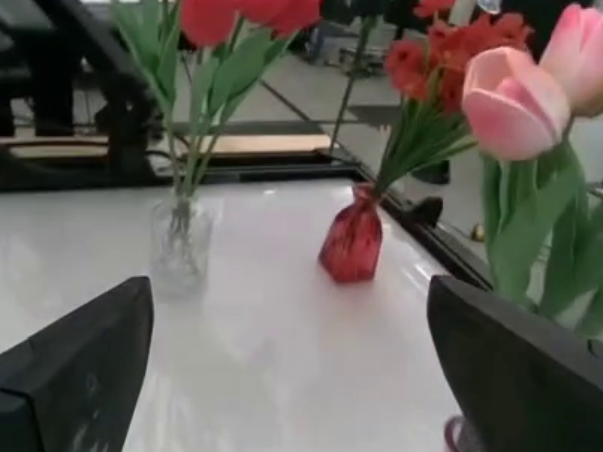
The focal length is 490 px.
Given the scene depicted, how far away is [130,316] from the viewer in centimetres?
8.6

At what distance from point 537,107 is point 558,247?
0.096 metres

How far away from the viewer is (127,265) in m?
0.531

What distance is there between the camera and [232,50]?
0.357 meters

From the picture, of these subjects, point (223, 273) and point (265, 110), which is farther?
point (265, 110)

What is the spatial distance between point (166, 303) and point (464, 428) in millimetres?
311

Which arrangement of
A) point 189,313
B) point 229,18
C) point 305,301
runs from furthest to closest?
point 305,301
point 189,313
point 229,18

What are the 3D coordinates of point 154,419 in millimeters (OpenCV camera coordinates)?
(-119, 156, 380)

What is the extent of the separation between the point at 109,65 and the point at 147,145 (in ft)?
0.386

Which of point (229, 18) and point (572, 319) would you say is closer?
point (572, 319)

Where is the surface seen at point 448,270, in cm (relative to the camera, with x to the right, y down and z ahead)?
(18.8, 5.7, 65.7)

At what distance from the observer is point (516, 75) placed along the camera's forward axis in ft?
0.582

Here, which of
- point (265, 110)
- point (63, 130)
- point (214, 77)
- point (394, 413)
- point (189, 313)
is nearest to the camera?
point (214, 77)

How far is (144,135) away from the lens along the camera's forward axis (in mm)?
638

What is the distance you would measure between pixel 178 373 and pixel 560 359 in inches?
15.62

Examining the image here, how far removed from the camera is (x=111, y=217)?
603 mm

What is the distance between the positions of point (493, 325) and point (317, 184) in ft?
2.338

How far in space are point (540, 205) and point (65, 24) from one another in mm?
593

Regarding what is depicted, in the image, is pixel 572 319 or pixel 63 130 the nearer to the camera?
pixel 572 319

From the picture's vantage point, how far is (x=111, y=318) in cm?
7.8

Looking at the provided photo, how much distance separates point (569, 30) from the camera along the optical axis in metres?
0.226

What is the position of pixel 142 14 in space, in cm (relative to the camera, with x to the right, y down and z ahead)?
(-12.0, -16.0, 35.0)

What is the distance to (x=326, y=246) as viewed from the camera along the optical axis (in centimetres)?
58.2
